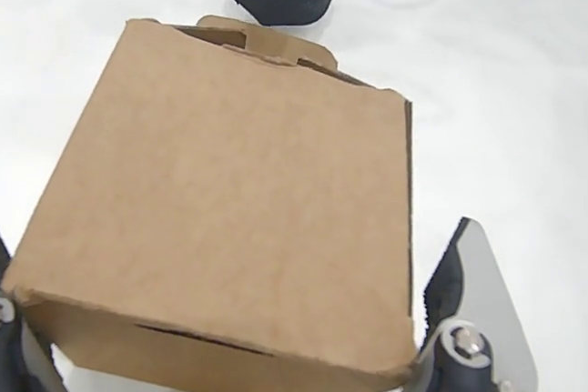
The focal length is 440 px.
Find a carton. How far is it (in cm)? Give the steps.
Position in the image: (232, 224)
Endpoints: (54, 170), (411, 252)
Size in pixels = √((411 - 54)² + (252 - 170)²) = 366 px
Real size ≈ 7.8 cm
Distance from the camera = focal length × real size / size in pixels = 440 × 7.8 / 366 = 9.4 cm
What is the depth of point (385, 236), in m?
0.094
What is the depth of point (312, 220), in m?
0.093
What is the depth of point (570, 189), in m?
0.230
